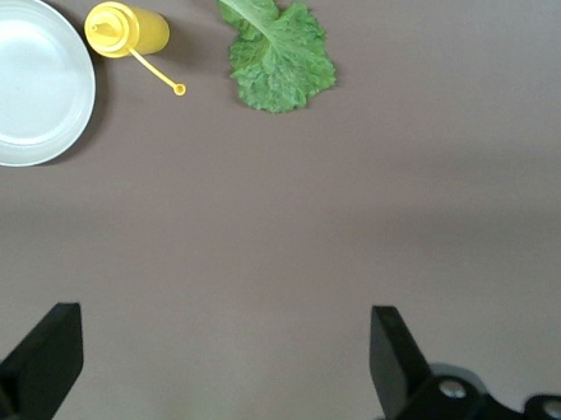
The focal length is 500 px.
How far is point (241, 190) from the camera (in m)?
0.59
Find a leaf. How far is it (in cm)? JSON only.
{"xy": [281, 63], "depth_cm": 54.5}
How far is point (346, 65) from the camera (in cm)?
56.2
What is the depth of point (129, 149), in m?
0.59
